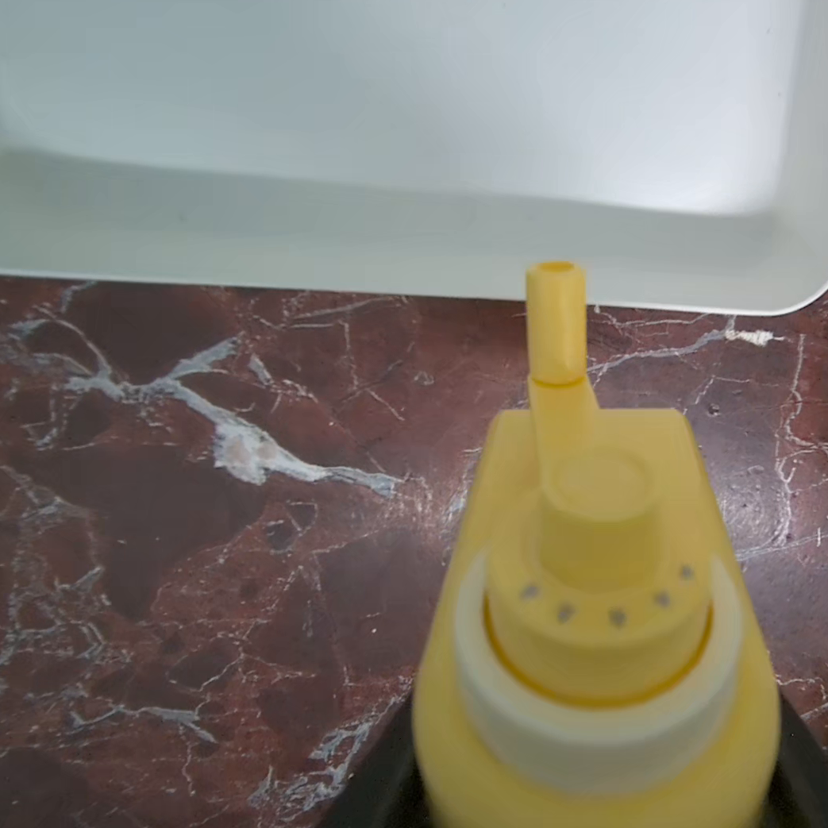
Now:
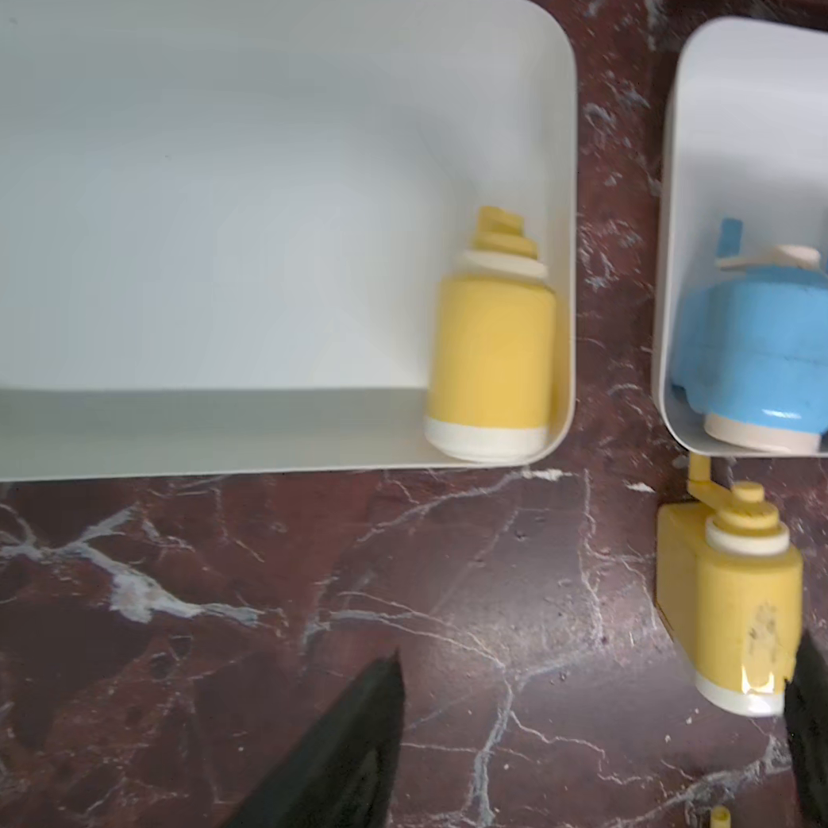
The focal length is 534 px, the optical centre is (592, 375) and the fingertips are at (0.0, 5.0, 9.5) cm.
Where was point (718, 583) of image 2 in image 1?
out of view
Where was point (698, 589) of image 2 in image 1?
out of view
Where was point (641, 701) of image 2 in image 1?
[817, 604]
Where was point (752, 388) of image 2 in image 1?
out of view
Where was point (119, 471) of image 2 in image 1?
[216, 277]
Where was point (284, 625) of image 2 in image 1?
[427, 497]
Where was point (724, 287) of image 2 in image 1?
out of view
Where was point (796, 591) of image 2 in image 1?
out of view
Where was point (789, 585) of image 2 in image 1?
out of view
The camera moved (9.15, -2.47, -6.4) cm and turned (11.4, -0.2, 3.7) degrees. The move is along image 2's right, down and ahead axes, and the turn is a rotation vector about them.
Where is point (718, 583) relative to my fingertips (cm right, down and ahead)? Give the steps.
In image 1: out of view, so can't triangulate
Estimated depth ≈ 21.9 cm
Right of the camera ≈ 5.2 cm
Down from the camera ≈ 8.0 cm
From the fingertips = (right, down, depth) - fingertips = (5.2, 8.0, 21.9) - (0.0, 5.0, 9.5) = (5.2, 3.0, 12.4) cm
Between the fingers? no
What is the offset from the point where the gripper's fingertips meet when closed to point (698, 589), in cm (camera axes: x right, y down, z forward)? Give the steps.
In image 1: out of view, so can't triangulate
Estimated depth ≈ 22.9 cm
Right of the camera ≈ 4.5 cm
Down from the camera ≈ 8.6 cm
From the fingertips = (right, down, depth) - fingertips = (4.5, 8.6, 22.9) - (0.0, 5.0, 9.5) = (4.5, 3.6, 13.4) cm
Between the fingers? no
